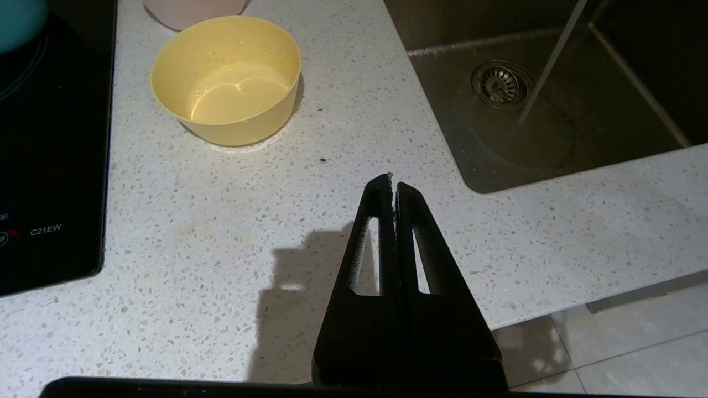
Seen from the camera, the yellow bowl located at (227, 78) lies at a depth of 358mm.
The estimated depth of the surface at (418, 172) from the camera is 311mm.
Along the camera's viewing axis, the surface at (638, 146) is 607mm out.
